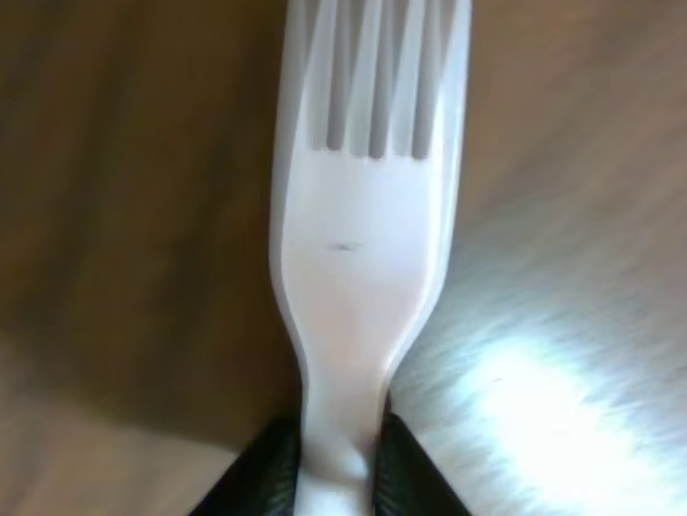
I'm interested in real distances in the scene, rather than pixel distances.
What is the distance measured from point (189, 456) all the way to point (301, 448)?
22mm

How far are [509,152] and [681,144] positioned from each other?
26mm

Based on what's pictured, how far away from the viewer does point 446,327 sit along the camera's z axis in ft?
0.29

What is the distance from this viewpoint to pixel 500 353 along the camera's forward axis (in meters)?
0.09

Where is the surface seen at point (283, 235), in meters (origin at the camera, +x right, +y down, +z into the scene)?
(-0.009, -0.003, 0.080)

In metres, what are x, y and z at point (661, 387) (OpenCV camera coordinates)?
(0.057, 0.023, 0.094)

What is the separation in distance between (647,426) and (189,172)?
9.2 cm

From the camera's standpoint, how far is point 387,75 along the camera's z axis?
0.07 meters

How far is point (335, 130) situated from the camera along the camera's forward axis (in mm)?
75

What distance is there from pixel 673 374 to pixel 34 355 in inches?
4.41

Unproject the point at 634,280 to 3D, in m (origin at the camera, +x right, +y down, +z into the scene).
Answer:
(0.048, 0.004, 0.088)

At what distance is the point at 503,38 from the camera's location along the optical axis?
75mm

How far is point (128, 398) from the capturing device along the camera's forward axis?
3.62 inches

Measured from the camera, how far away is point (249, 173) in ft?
0.26

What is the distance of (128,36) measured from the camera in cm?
7.4

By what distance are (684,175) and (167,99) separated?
0.08m

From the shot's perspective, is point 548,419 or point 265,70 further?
point 548,419

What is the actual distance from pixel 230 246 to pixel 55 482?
0.06 metres

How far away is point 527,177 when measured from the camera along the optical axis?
8.2 cm
